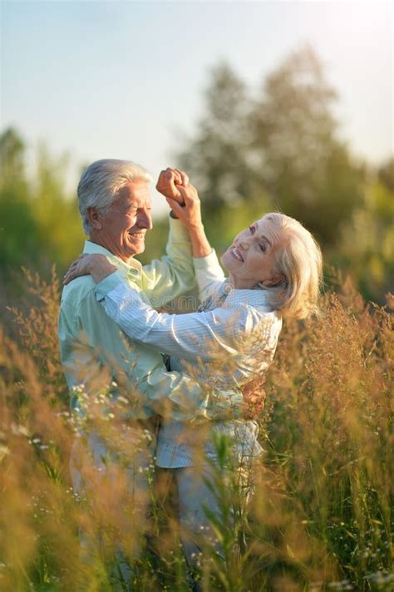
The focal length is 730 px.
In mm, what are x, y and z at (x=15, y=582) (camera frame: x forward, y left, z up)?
(2557, 637, -1004)

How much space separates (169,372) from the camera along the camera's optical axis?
3.11 meters

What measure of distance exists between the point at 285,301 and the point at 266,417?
61 centimetres

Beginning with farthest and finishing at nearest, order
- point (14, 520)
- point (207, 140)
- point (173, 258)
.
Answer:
point (207, 140), point (173, 258), point (14, 520)

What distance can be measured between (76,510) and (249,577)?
0.63 meters

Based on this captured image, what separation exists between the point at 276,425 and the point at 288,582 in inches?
52.5

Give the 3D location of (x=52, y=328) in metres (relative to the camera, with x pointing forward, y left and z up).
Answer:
(3.92, 0.77, -0.18)

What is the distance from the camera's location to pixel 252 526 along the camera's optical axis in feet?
9.64

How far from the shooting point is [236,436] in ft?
8.73

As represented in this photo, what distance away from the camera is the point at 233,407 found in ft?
8.77

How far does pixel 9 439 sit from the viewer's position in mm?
3439

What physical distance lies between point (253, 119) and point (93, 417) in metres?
28.0

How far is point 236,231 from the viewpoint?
55.9ft

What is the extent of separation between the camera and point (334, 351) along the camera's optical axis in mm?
2811

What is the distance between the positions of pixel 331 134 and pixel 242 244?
26635 mm

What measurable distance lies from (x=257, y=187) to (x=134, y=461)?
2673 cm

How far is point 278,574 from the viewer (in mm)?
2748

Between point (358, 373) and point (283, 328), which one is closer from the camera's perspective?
point (358, 373)

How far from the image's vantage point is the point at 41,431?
2854 millimetres

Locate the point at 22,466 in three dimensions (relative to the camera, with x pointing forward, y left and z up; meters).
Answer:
(3.40, 0.82, -0.80)

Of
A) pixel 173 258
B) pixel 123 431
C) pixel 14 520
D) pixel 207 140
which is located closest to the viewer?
pixel 14 520

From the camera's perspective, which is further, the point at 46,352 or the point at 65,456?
the point at 46,352

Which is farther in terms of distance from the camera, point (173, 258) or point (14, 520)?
point (173, 258)
